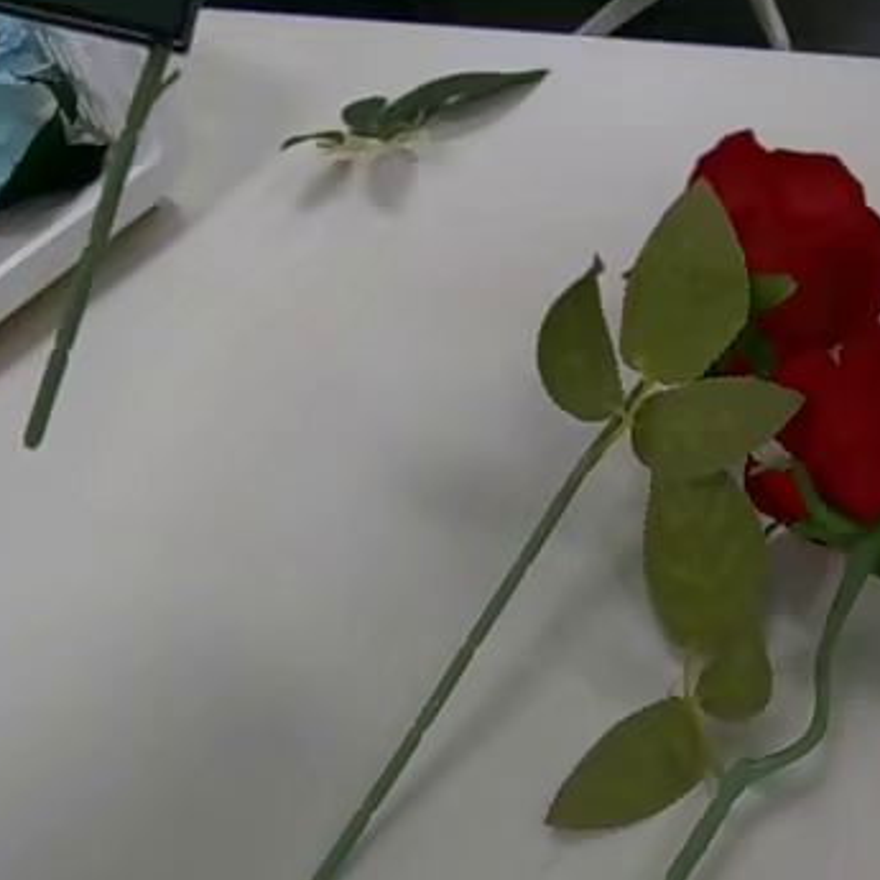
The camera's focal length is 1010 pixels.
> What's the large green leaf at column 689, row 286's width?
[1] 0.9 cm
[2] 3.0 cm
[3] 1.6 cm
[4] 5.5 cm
[4]
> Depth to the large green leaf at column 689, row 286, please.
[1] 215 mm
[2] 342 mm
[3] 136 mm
[2]
